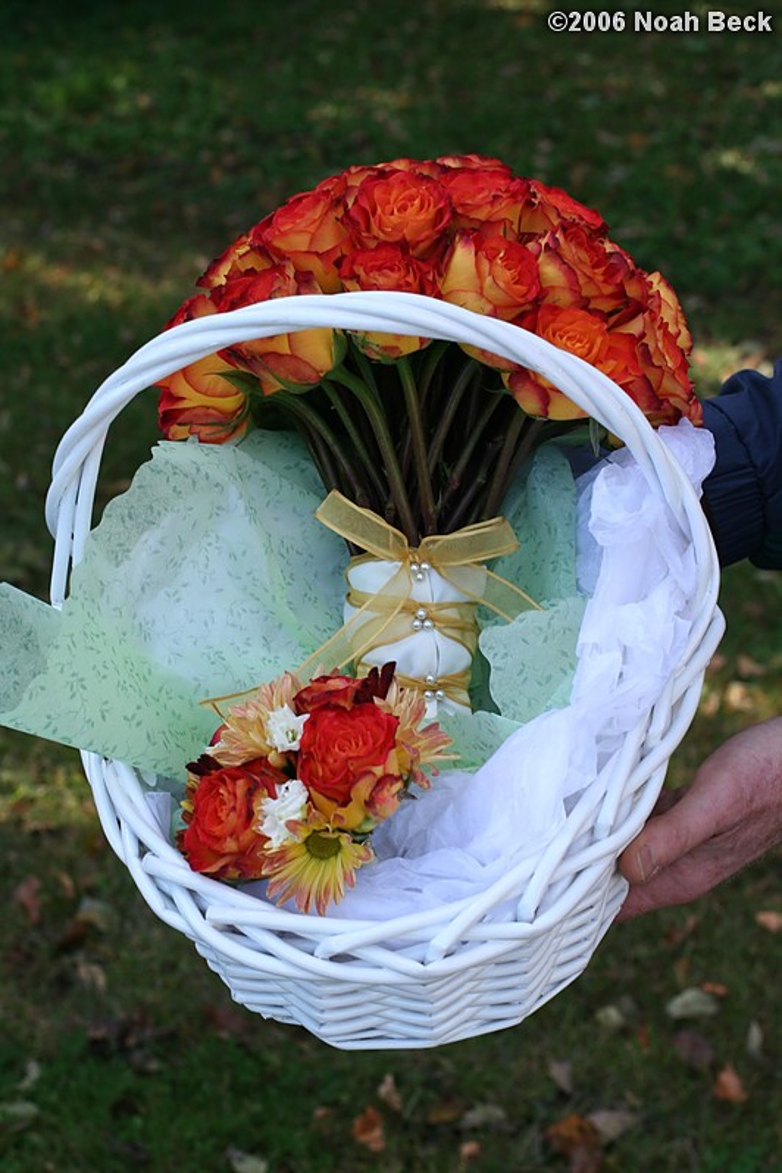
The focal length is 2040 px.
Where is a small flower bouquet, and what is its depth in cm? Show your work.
Position in the image: (307, 782)
Opposite edges: (196, 870), (419, 694)
Apparent size = √((419 − 196)² + (870 − 694)²) = 284 px
Real size ≈ 15.7 cm
Distance from the camera = focal length × real size / apparent size = 2040 × 15.7 / 284 = 112.8 cm
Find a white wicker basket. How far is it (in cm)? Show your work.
Position in the image: (441, 940)
Opposite edges: (347, 299), (429, 1045)
Apparent size = √((429 − 347)² + (1045 − 299)²) = 750 px
Real size ≈ 41.0 cm
Distance from the camera = focal length × real size / apparent size = 2040 × 41.0 / 750 = 111.5 cm
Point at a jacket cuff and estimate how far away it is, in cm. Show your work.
Position in the image: (732, 490)
Opposite edges: (719, 400), (741, 559)
Apparent size = √((741 − 719)² + (559 − 400)²) = 161 px
Real size ≈ 10.9 cm
Distance from the camera = focal length × real size / apparent size = 2040 × 10.9 / 161 = 138.1 cm
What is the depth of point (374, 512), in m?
1.267
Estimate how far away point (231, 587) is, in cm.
128.1
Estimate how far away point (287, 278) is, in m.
1.182
